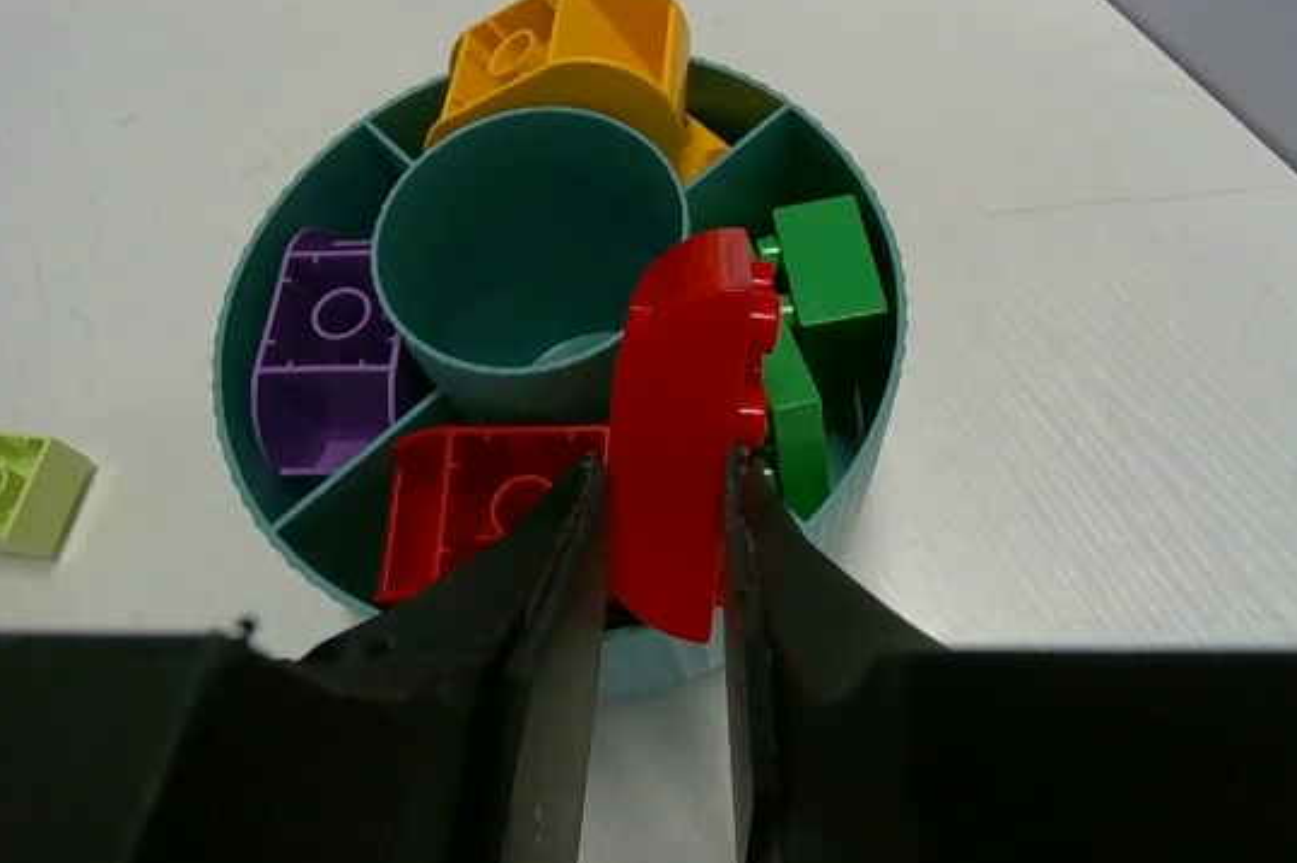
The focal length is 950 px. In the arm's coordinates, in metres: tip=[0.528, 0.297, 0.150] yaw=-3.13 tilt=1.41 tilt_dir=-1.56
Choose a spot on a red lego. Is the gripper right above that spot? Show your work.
Red lego: pixel (688, 401)
Where the gripper would land: (667, 478)
Offset right in the picture ≈ 0.004 m
Offset up in the picture ≈ 0.006 m
Picture right, in the arm's axes = (cos(yaw), sin(yaw)) = (cos(-3.13), sin(-3.13)) = (-1.000, -0.012)
Picture up, in the arm's axes = (-sin(yaw), cos(yaw)) = (0.012, -1.000)
Move = offset right * picture right + offset up * picture up = 0.004 * (-1.000, -0.012) + 0.006 * (0.012, -1.000) = (-0.004, -0.006) m
New position = tip + move = (0.528, 0.297) + (-0.004, -0.006) = (0.524, 0.291) m
Length of the move = sqrt((-0.004)^2 + (-0.006)^2) = 0.007 m
Lined up (within 0.02 m)? 0.007 < 0.02, so yes
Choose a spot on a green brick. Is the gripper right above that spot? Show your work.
Green brick: pixel (8, 490)
Where the gripper would land: (667, 478)
Offset right in the picture ≈ -0.202 m
Offset up in the picture ≈ 0.045 m
Picture right, in the arm's axes = (cos(yaw), sin(yaw)) = (cos(-3.13), sin(-3.13)) = (-1.000, -0.012)
Picture up, in the arm's axes = (-sin(yaw), cos(yaw)) = (0.012, -1.000)
Move = offset right * picture right + offset up * picture up = -0.202 * (-1.000, -0.012) + 0.045 * (0.012, -1.000) = (0.203, -0.043) m
New position = tip + move = (0.528, 0.297) + (0.203, -0.043) = (0.731, 0.254) m
Length of the move = sqrt(0.203^2 + (-0.043)^2) = 0.208 m
Lined up (within 0.02 m)? 0.208 >= 0.02, so no
